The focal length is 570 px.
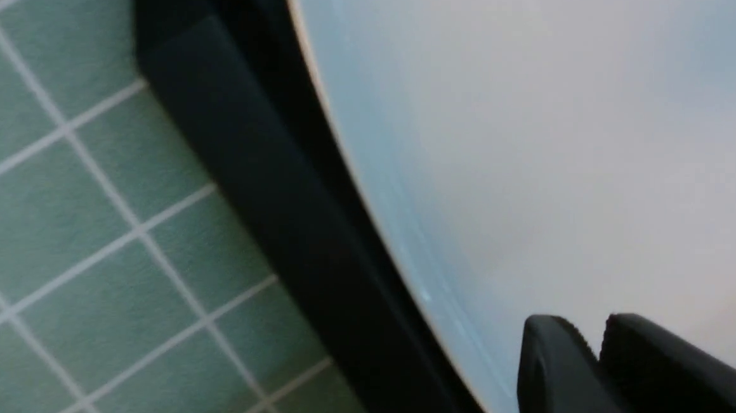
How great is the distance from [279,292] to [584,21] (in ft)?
0.448

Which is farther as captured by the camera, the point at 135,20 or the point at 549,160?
the point at 549,160

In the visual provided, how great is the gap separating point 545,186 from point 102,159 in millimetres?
145

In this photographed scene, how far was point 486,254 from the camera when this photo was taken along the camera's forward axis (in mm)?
200

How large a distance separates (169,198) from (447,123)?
9.2 centimetres

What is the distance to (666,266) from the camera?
218 millimetres

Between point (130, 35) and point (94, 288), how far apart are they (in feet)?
0.264

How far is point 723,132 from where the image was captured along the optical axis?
0.212 m

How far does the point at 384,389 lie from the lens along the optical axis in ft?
0.594

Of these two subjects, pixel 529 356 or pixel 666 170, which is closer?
pixel 529 356

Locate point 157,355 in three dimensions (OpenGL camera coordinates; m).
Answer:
(-0.071, -0.051, -0.193)

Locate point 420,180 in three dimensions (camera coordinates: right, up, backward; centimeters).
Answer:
(1.7, 0.9, -18.6)

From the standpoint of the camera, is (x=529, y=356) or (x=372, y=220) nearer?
(x=529, y=356)

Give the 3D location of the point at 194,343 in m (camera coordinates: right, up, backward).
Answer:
(-0.059, -0.047, -0.195)

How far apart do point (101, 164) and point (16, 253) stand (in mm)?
39

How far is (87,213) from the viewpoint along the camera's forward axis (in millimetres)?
179

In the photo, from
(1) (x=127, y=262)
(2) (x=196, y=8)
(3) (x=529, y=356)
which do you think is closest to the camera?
(3) (x=529, y=356)

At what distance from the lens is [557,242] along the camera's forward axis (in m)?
0.206

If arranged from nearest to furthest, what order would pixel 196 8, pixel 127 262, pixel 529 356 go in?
pixel 529 356
pixel 196 8
pixel 127 262

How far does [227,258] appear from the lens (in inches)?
7.52

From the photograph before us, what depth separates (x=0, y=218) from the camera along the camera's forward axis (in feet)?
0.571

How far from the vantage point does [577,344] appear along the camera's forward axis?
0.335 ft

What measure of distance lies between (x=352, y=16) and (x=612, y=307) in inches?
5.61
